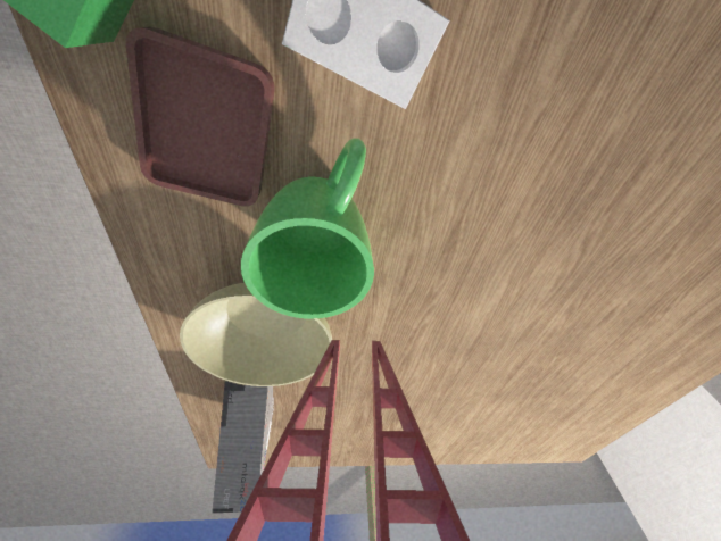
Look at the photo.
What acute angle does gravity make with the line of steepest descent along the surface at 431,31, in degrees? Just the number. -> 90
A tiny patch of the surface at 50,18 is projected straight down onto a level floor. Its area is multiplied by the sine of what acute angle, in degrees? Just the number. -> 90
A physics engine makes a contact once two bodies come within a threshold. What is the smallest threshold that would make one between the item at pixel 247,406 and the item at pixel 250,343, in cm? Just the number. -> 2.5
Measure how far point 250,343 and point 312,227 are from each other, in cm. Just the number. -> 15.8
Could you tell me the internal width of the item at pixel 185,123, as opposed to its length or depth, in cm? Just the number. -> 6.6
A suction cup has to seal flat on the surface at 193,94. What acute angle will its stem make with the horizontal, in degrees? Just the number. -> 90
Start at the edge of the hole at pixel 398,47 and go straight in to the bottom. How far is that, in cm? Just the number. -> 0.9
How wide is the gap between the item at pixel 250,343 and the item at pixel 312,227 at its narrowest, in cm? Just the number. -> 1.6
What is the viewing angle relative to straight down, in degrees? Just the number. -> 40
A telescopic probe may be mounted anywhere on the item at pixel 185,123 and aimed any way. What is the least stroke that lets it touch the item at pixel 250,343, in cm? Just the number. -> 6.3
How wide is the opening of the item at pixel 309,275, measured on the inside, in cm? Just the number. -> 7.1
